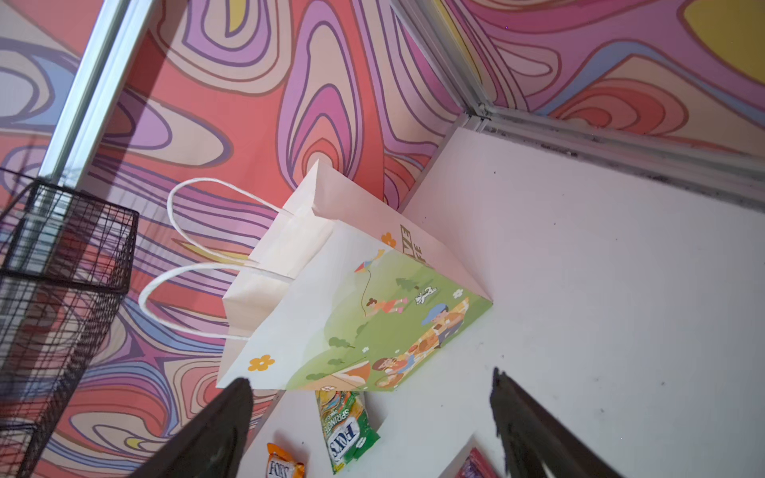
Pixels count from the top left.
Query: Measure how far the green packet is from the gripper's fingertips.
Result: ~15.7 inches
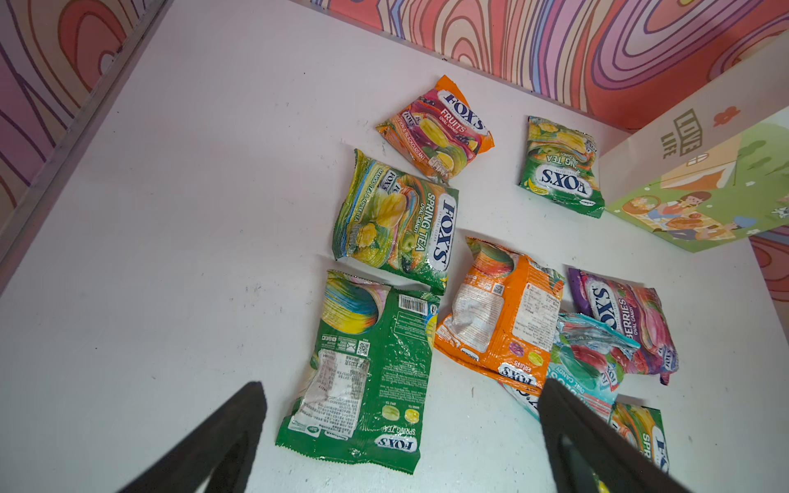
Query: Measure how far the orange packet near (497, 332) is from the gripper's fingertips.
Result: ~9.6 inches
